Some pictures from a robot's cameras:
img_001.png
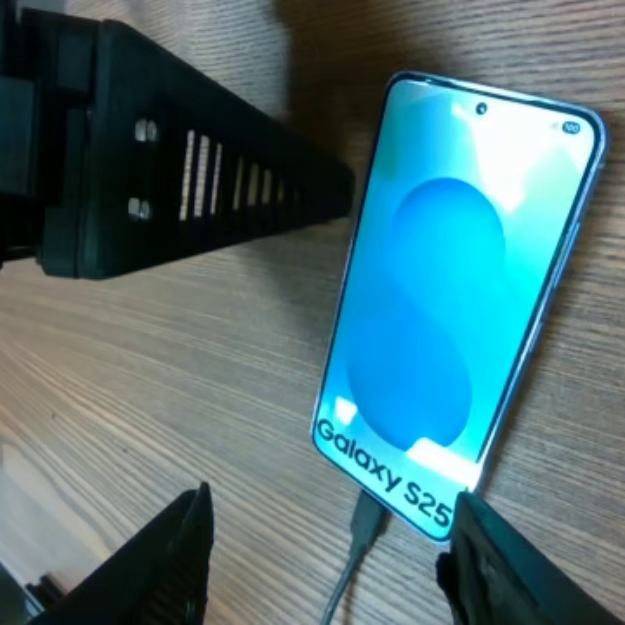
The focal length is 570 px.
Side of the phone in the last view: right.
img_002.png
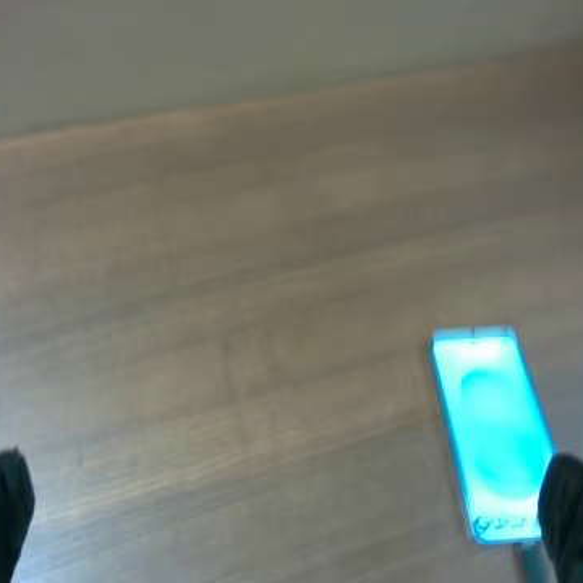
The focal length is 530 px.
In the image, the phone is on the right.
